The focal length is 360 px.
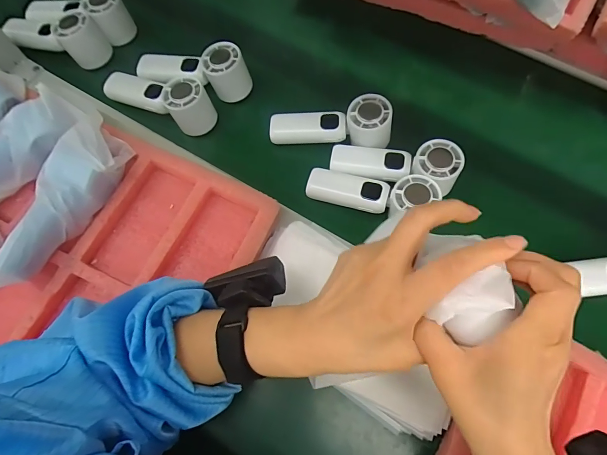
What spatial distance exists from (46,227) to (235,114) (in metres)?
0.27

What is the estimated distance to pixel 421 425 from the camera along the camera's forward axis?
36.3cm

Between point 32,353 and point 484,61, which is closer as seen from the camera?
point 32,353

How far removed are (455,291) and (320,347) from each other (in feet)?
0.32

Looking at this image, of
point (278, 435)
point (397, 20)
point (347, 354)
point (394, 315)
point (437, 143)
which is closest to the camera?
point (394, 315)

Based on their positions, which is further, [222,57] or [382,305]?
[222,57]

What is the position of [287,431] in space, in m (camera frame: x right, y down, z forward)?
(-0.017, 0.215, 0.382)

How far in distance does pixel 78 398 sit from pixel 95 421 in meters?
0.02

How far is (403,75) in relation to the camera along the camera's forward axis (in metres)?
0.63

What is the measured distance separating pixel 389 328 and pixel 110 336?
20.8 centimetres

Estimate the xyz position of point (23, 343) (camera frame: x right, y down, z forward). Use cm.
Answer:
(-21.6, 8.9, 27.9)

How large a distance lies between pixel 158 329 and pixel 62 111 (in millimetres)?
308

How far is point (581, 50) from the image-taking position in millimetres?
518

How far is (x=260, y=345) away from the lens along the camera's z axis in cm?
27.4

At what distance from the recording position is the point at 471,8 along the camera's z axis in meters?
0.52

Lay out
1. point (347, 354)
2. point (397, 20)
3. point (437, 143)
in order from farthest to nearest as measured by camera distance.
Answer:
1. point (397, 20)
2. point (437, 143)
3. point (347, 354)

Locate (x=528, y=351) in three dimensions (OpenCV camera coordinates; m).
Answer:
(0.128, 0.070, 0.206)

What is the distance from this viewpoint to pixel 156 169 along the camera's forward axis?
447 mm

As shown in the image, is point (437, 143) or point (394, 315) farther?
point (437, 143)

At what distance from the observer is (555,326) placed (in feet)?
0.68

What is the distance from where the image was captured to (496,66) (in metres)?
0.60

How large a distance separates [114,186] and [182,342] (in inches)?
8.73

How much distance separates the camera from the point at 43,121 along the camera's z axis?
0.42 metres
